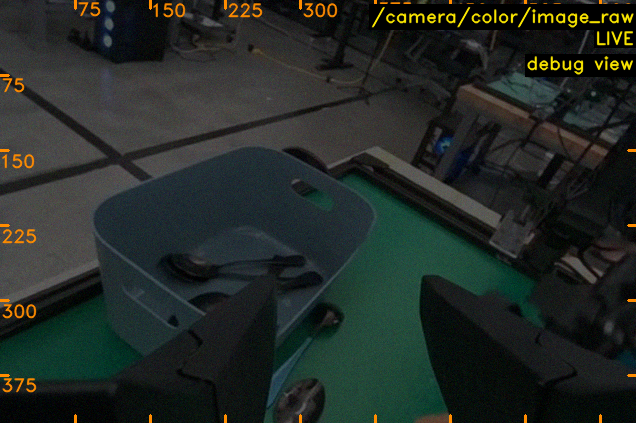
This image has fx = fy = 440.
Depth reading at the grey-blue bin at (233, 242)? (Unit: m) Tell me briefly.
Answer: Roughly 0.54 m.
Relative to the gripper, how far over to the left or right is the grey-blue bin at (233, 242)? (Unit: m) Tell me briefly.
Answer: From here, 0.11 m to the left.
